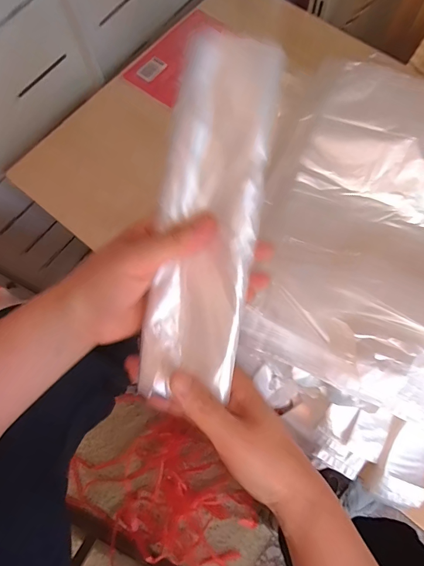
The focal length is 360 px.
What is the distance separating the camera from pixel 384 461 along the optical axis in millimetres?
347

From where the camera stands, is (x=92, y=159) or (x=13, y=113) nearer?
(x=13, y=113)

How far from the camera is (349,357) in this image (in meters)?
0.30

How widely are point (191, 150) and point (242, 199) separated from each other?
0.150 ft

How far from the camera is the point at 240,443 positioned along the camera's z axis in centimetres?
23.6

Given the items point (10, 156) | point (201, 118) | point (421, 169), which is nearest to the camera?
point (201, 118)

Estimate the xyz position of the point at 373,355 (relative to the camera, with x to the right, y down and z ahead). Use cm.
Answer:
(13.6, 6.1, 30.0)

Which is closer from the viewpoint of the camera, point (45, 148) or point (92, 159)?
point (45, 148)

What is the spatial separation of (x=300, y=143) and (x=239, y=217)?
188 mm

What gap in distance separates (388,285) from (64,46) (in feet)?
1.65

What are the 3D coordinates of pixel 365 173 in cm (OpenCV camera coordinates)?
(15.2, -10.9, 35.6)

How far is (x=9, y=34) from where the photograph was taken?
41.6 cm

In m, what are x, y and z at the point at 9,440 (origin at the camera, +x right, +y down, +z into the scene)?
(-0.251, 0.194, 0.442)

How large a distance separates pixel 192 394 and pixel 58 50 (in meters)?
0.49

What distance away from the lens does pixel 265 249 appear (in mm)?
319

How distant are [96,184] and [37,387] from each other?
46.0 cm

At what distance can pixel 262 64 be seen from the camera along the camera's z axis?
0.697 ft

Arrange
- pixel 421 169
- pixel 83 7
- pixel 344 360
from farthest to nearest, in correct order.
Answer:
pixel 83 7
pixel 421 169
pixel 344 360

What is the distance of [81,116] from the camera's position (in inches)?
21.71

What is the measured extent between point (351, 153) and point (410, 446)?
29.5cm

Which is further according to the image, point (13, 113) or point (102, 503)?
point (102, 503)

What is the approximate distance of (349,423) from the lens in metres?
0.35

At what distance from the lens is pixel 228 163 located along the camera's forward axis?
227mm
